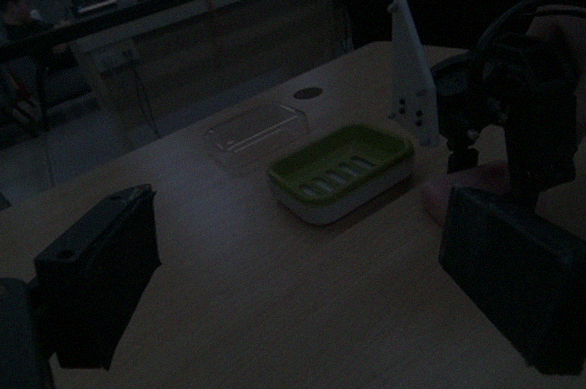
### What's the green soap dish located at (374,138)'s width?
13.5 cm

